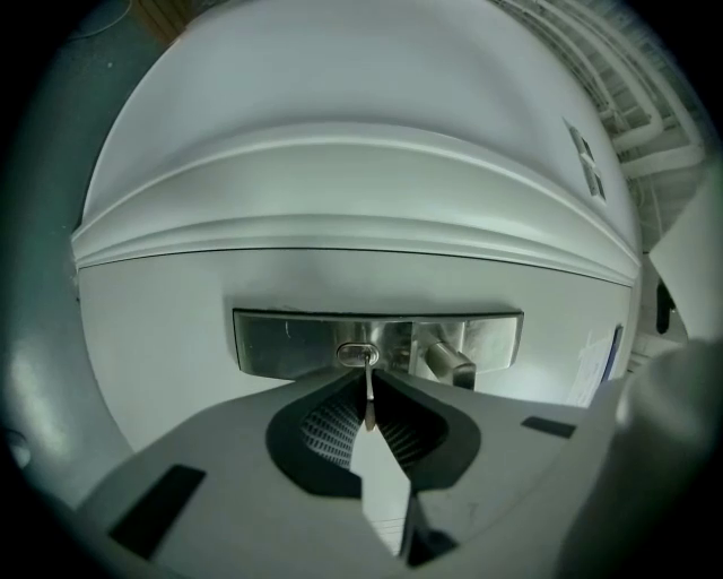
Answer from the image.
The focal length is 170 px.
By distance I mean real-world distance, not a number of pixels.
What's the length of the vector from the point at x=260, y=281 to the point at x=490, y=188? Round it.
24 cm
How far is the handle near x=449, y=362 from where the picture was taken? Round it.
12 cm
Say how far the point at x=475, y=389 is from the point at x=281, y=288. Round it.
25 cm
